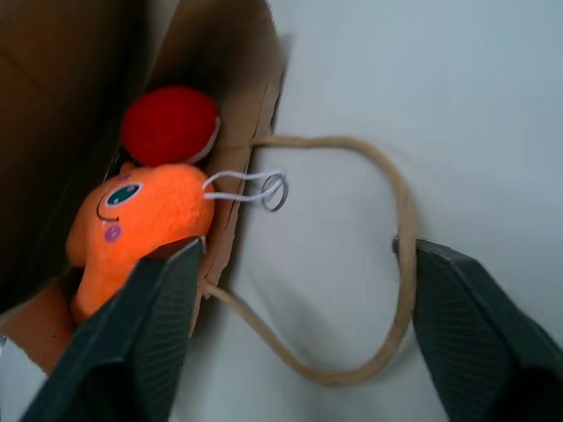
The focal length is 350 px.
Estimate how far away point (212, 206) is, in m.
0.171
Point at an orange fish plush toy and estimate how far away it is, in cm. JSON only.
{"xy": [141, 216], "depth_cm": 16.1}
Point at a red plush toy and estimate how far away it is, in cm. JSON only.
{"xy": [169, 124], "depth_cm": 18.3}
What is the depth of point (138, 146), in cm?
18.7
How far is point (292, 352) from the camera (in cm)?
13.3
